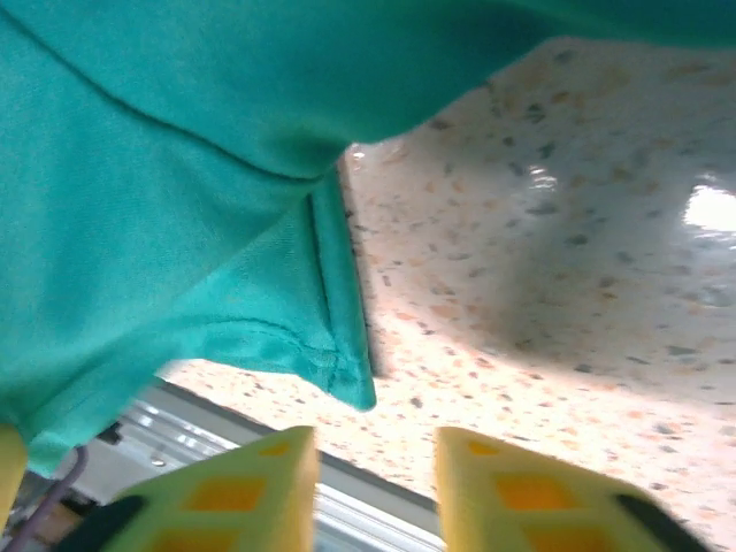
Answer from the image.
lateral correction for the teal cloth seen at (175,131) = left
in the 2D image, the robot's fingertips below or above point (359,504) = above
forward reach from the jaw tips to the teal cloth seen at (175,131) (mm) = 15
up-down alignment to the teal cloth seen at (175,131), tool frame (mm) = 61 up
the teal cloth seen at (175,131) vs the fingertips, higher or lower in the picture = higher
